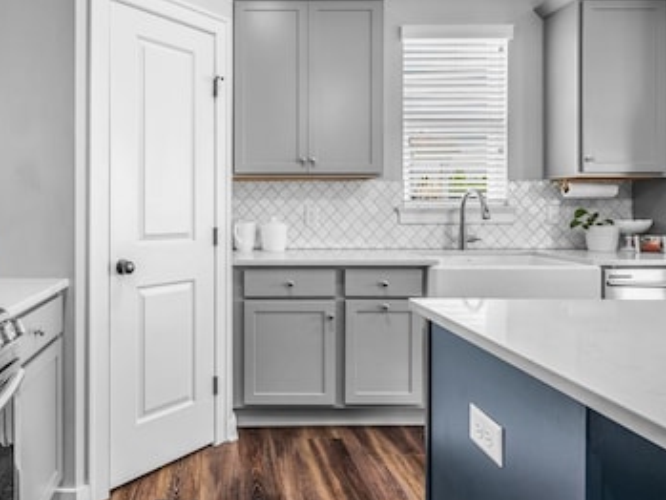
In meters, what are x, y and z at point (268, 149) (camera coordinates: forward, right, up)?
(3.98, -0.38, 0.58)

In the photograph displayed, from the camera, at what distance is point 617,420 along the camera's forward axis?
1.07m

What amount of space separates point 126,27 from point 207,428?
1.90 m

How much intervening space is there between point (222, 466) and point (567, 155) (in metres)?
2.68

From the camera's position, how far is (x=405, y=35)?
14.6 ft

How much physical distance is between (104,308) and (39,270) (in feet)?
0.98

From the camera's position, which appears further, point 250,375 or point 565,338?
point 250,375

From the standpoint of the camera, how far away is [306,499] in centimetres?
288

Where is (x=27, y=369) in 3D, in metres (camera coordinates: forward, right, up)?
(2.14, -0.98, -0.38)

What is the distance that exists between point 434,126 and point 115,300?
2557 mm

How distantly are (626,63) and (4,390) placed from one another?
12.7ft

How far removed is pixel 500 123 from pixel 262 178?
160 cm

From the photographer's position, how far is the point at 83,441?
104 inches

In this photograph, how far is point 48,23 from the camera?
2.50 metres

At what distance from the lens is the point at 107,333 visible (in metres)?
2.72

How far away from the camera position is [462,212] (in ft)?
14.6

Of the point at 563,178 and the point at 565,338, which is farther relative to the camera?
the point at 563,178

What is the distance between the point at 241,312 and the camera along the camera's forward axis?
3660 mm

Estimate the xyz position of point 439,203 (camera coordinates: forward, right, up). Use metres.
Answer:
(4.55, 0.65, 0.30)

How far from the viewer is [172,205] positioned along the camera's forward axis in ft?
9.97

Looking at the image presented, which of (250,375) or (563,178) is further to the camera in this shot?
(563,178)

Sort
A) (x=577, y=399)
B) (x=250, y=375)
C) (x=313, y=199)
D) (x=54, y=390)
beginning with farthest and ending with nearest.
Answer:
(x=313, y=199)
(x=250, y=375)
(x=54, y=390)
(x=577, y=399)

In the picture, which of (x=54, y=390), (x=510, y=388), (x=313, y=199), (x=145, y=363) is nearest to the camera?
(x=510, y=388)
